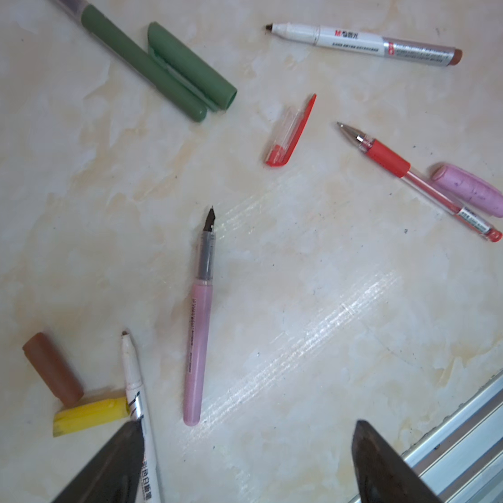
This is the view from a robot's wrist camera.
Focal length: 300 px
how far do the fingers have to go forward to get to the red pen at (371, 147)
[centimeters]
14.2
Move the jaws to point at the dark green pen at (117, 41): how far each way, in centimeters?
6.9 left; 11.5 up
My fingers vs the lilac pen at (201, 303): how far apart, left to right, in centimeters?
2.6 left
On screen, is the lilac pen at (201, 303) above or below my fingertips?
above
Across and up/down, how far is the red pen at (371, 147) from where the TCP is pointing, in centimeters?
8.3 right; 6.2 up
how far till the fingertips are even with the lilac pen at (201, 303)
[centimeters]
9.1
